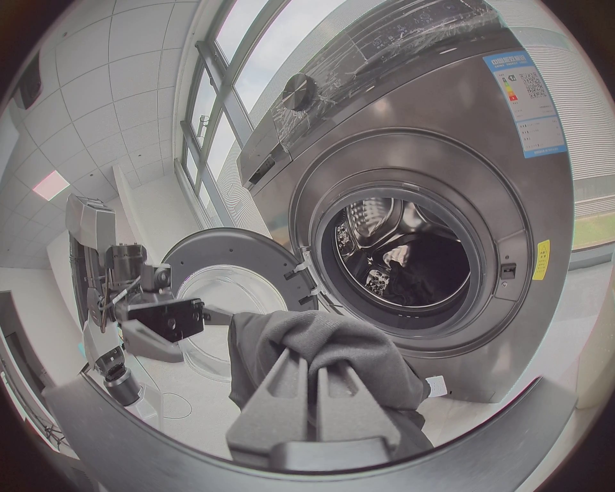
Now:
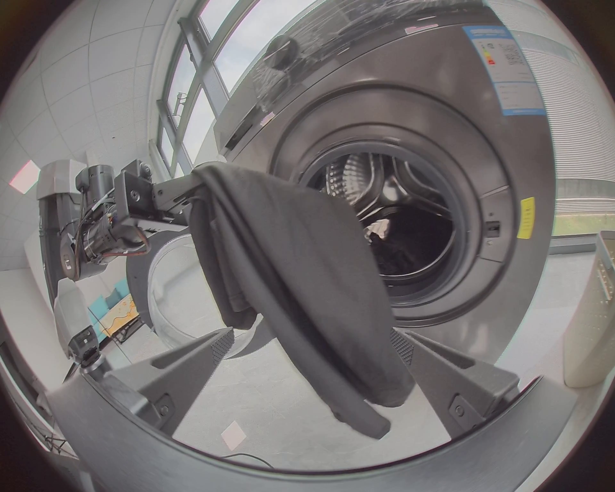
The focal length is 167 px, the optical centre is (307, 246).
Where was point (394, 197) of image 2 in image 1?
[414, 223]
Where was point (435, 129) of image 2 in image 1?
[454, 175]
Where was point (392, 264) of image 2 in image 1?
[411, 294]
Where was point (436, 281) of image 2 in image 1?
[452, 316]
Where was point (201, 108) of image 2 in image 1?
[223, 129]
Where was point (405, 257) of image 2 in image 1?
[425, 287]
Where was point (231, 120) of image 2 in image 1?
[254, 156]
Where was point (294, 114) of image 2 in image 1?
[314, 156]
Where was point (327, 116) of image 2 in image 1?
[347, 160]
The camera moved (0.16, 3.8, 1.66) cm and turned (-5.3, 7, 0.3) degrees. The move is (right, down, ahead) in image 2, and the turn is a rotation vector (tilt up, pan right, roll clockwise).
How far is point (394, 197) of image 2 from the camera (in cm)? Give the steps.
Same point in image 1: (414, 223)
Lens distortion: too large to triangulate
Depth ≈ 45.9 cm
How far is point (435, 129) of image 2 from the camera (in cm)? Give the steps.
Same point in image 1: (454, 175)
Lens distortion: too large to triangulate
Depth ≈ 13.4 cm
